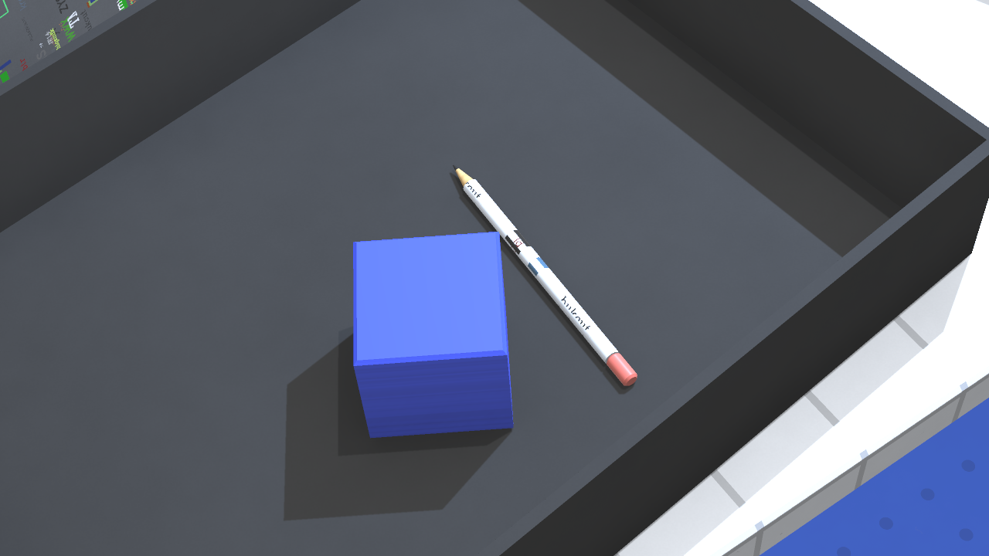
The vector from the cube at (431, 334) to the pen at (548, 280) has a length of 8.9 centimetres.
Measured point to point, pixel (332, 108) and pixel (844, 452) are 28.1 centimetres apart.
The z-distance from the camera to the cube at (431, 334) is 63.0 centimetres.
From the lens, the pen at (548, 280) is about 70.3 centimetres away.
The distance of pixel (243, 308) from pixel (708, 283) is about 19.7 centimetres.
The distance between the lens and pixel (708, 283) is 70.6 centimetres.
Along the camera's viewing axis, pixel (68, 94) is 71.7 centimetres out.
